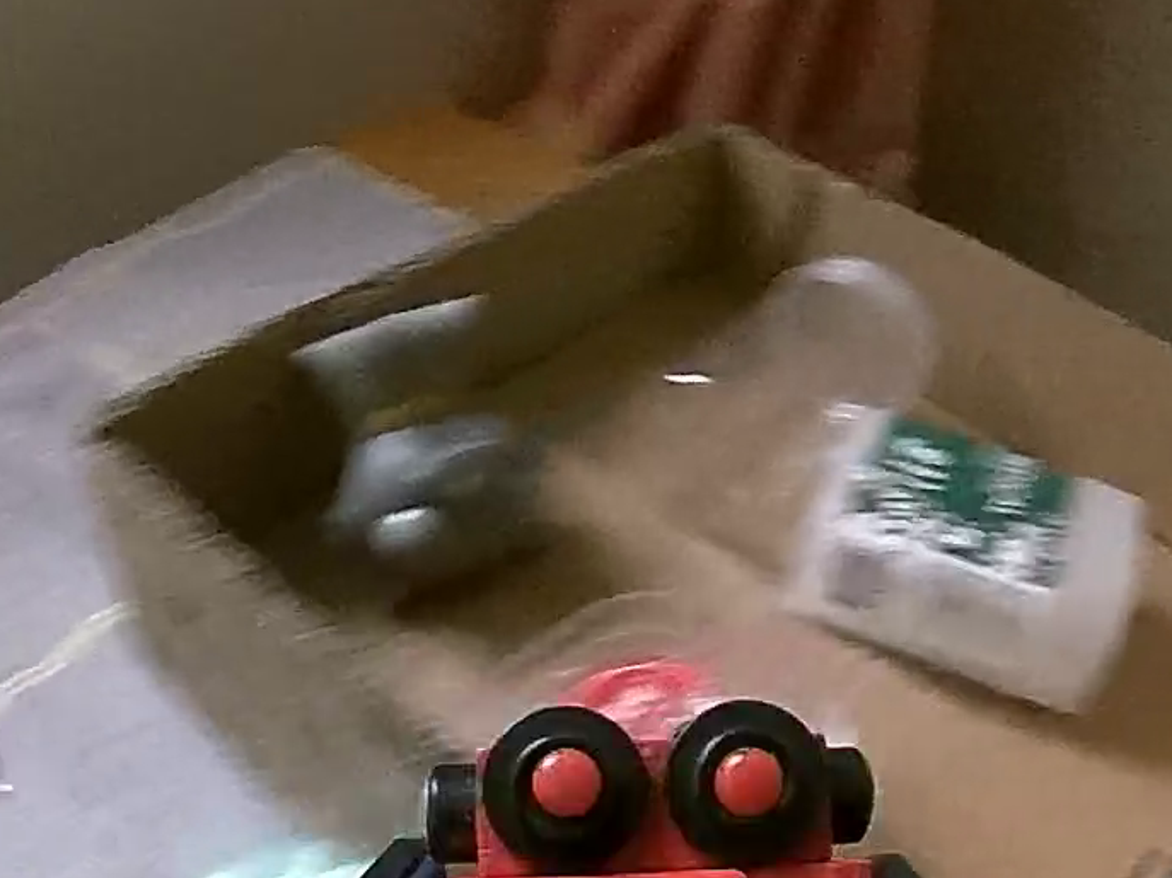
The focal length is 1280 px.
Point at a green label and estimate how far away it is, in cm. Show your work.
Location: (945, 493)
Opposite edges: (854, 469), (1066, 530)
Apparent size = sqrt((1066 - 854)^2 + (530 - 469)^2) = 221 px
Actual size: about 5.7 cm
Depth = focal length * actual size / apparent size = 1280 * 5.7 / 221 = 33.0 cm
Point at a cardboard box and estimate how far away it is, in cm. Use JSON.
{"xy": [1039, 815], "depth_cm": 31.0}
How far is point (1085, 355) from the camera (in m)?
0.370
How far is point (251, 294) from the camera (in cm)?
43.6
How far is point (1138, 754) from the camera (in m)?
0.325
